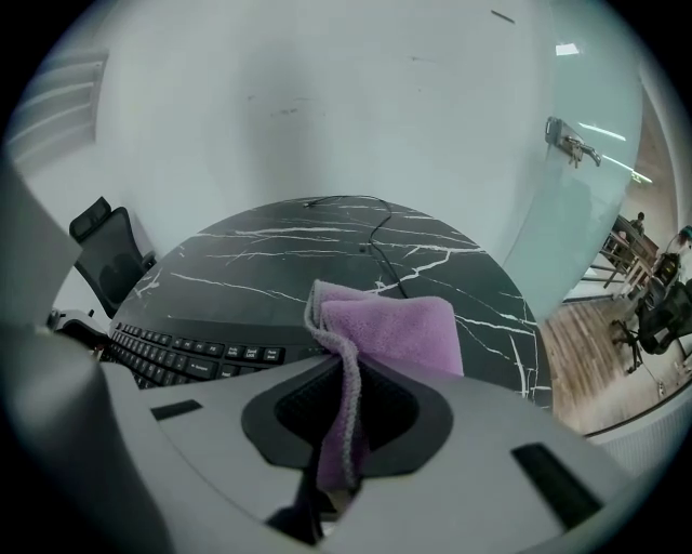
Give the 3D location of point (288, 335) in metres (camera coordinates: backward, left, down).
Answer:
(-0.131, 0.054, 0.051)

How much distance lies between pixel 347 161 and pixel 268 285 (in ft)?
1.404

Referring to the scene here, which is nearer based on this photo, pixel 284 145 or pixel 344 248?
pixel 344 248

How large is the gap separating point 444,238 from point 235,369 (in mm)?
357

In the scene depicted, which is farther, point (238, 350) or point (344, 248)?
point (344, 248)

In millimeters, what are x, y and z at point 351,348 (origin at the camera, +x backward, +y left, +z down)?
(-103, -1, 48)

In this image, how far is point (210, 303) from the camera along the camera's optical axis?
0.614 feet

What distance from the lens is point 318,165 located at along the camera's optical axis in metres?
0.440

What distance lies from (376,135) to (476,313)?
49.0 centimetres

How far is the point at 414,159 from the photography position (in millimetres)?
397

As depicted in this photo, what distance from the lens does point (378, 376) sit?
0.262 feet

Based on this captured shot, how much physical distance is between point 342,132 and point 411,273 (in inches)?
17.61

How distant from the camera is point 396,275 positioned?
213mm

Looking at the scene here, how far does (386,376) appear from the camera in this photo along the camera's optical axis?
0.247 feet

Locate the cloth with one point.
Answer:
(395, 331)

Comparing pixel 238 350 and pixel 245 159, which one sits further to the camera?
pixel 245 159

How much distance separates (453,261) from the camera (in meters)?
0.231

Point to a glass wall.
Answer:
[584, 162]

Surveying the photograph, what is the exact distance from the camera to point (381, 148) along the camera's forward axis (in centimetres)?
39.3

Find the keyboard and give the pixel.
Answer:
(183, 356)
